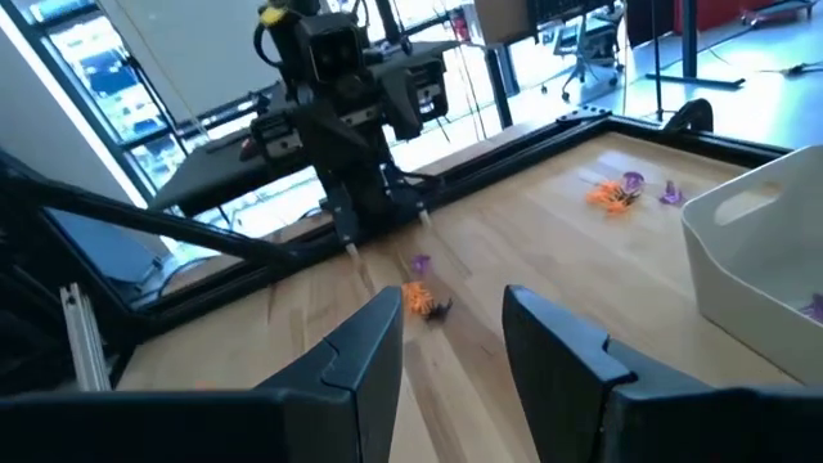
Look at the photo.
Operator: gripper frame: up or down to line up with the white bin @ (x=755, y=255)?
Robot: down
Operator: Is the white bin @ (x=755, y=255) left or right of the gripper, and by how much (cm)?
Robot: right 24.2
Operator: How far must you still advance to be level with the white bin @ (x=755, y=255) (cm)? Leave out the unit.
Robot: 19.0
